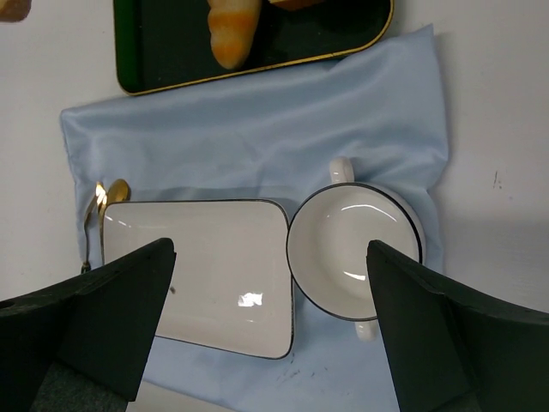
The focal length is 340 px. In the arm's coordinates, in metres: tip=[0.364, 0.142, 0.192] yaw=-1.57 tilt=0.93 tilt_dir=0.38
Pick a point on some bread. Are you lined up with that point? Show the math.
Bread: at (233, 19)
Going straight down, the gripper lands at: (357, 221)
Error right in the picture ≈ -0.107 m
Error up in the picture ≈ 0.181 m
Picture right, in the arm's axes = (cos(yaw), sin(yaw)) = (cos(-1.57), sin(-1.57)) = (0.001, -1.000)
Picture up, in the arm's axes = (-sin(yaw), cos(yaw)) = (1.000, 0.001)
Move = error right × picture right + error up × picture up = -0.107 × (0.001, -1.000) + 0.181 × (1.000, 0.001) = (0.181, 0.107) m
Goal = tip + move = (0.364, 0.142) + (0.181, 0.107) = (0.545, 0.249) m
Distance to move = √(0.181² + 0.107²) = 0.210 m
Lined up (within 0.02 m)? 0.210 ≥ 0.02, so no
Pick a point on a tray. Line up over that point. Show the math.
Tray: at (163, 34)
Going straight down, the gripper lands at: (357, 221)
Error right in the picture ≈ -0.228 m
Error up in the picture ≈ 0.207 m
Picture right, in the arm's axes = (cos(yaw), sin(yaw)) = (cos(-1.57), sin(-1.57)) = (0.001, -1.000)
Picture up, in the arm's axes = (-sin(yaw), cos(yaw)) = (1.000, 0.001)
Move = error right × picture right + error up × picture up = -0.228 × (0.001, -1.000) + 0.207 × (1.000, 0.001) = (0.207, 0.228) m
Goal = tip + move = (0.364, 0.142) + (0.207, 0.228) = (0.571, 0.370) m
Distance to move = √(0.207² + 0.228²) = 0.308 m
Lined up to begin with (within 0.02 m)? 0.308 ≥ 0.02, so no
